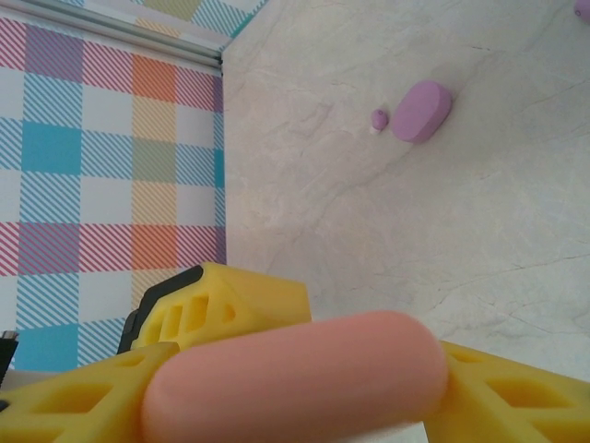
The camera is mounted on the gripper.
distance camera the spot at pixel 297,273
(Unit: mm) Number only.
525
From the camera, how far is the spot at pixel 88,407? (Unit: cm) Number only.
7.2
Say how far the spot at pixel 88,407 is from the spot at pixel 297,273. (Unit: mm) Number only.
457
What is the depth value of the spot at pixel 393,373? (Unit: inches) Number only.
2.5
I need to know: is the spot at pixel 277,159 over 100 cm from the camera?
no
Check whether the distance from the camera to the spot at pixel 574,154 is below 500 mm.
yes
